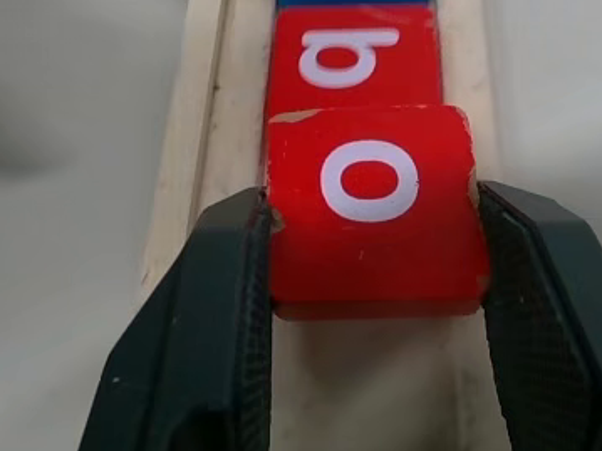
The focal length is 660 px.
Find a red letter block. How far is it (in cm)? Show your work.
Position in the image: (376, 238)
Edges: (373, 109), (380, 315)
Size in pixels = √((380 - 373)² + (315 - 109)²) = 206 px
True size ≈ 3.1 cm
Depth = focal length · true size / size in pixels = 660 · 3.1 / 206 = 9.9 cm
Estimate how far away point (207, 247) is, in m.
0.077
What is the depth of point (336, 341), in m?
0.109
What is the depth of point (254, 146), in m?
0.129
